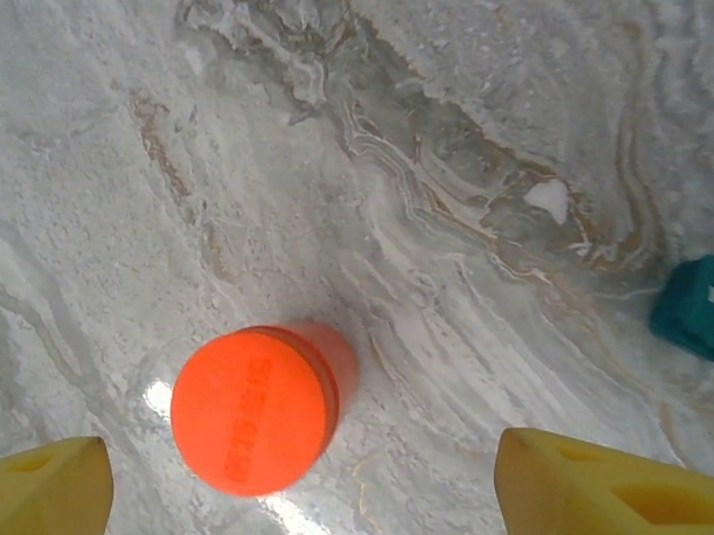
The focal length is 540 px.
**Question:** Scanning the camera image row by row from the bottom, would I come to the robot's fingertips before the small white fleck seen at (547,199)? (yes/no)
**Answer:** Yes.

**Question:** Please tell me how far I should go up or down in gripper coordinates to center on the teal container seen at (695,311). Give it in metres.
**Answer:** The up/down offset of the teal container seen at (695,311) from the tool axis, in the gripper's own frame, is 0.039 metres down.

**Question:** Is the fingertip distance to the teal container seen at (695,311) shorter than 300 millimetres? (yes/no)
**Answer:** yes

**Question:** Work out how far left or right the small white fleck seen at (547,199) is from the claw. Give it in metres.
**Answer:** Measured left/right from the fingertips, the small white fleck seen at (547,199) sits 0.120 metres right.

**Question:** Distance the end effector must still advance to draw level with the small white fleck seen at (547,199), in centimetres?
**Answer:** The approach depth from the fingertips to the small white fleck seen at (547,199) is about 17.4 centimetres.

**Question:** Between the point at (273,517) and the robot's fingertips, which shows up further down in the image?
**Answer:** In the image, the point at (273,517) appears further down.

